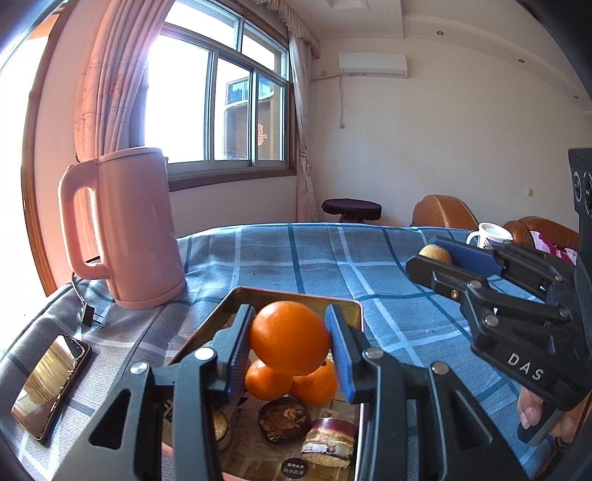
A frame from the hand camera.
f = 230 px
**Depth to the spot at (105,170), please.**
approx. 0.205 m

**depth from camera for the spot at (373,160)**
approx. 2.235 m

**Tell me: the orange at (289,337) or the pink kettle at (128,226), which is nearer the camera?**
the orange

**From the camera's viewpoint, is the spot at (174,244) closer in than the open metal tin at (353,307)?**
no

